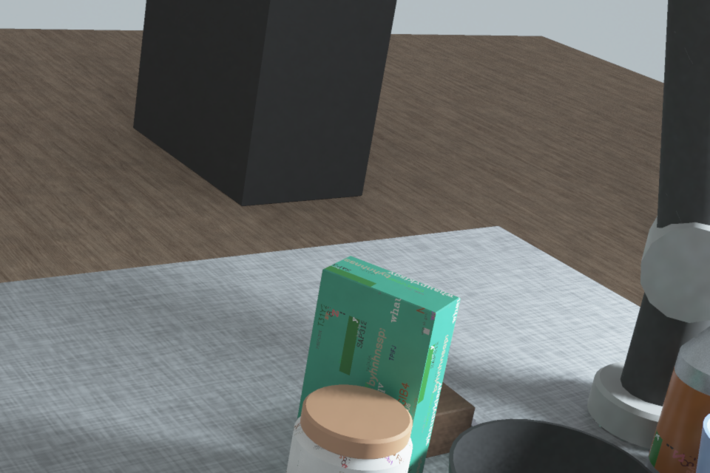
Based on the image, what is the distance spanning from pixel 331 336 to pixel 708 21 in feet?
1.273

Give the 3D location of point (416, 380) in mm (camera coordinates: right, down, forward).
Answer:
(42, 99, 827)

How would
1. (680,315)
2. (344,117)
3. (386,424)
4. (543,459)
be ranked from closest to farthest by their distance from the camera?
(386,424), (543,459), (680,315), (344,117)

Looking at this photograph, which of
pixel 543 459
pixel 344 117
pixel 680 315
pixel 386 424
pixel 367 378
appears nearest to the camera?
pixel 386 424

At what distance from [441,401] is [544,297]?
0.382m

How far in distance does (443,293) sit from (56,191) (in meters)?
2.827

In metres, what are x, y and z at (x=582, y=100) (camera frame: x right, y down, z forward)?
(1.076, -0.646, 5.701)

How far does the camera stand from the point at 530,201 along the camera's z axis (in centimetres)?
414.5

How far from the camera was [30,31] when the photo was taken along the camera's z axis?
5.178 metres

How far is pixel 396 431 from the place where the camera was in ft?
2.593

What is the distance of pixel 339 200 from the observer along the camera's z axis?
3830 mm

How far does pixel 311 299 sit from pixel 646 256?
36.4 cm

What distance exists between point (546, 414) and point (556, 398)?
0.037 metres

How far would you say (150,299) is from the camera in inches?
45.64

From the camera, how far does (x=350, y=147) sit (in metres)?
3.791

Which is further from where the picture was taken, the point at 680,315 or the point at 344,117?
the point at 344,117

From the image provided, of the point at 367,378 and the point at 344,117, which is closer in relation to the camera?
the point at 367,378

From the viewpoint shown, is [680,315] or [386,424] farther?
[680,315]

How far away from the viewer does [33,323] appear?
1075 mm

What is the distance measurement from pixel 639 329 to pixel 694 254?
0.098m

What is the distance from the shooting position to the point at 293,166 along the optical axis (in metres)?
3.688

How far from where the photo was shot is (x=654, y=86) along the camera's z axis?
246.98 inches

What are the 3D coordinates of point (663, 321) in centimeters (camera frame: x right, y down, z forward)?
(26.4, 7.3, 102.8)
